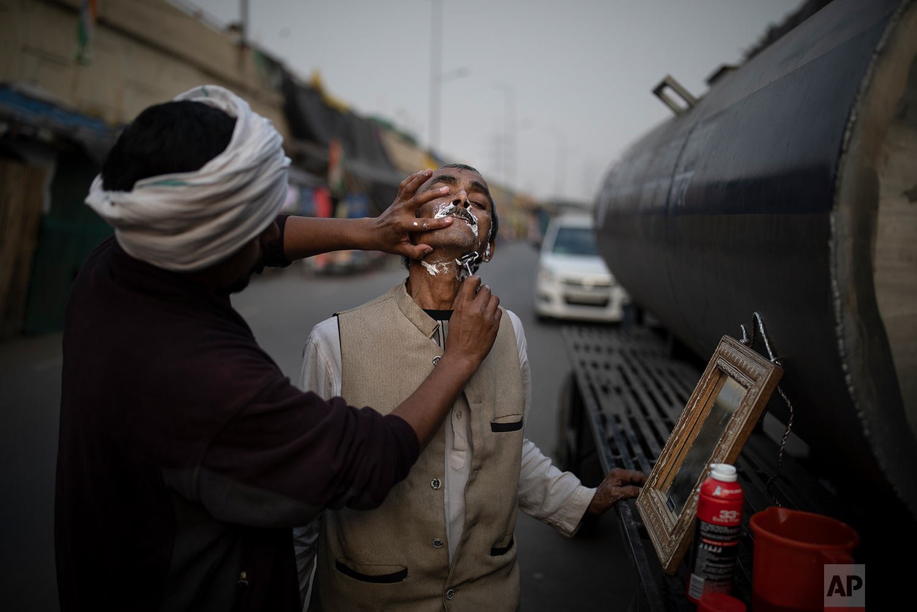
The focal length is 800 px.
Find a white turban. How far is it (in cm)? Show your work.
Location: (202, 196)
Edges: (126, 251), (282, 139)
Size in pixels = √((282 − 126)² + (251 − 139)²) = 192 px
Physical size ≈ 25.5 cm
Distance from the camera = focal length × physical size / size in pixels = 800 × 25.5 / 192 = 106.2 cm
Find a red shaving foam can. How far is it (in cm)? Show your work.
Location: (716, 533)
Edges: (698, 601), (725, 463)
Size in pixels = √((725 − 698)² + (601 − 463)²) = 141 px
Physical size ≈ 19.4 cm
Distance from the camera = focal length × physical size / size in pixels = 800 × 19.4 / 141 = 110.1 cm
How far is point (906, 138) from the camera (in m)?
1.07
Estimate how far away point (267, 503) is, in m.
1.08
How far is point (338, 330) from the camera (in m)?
1.46
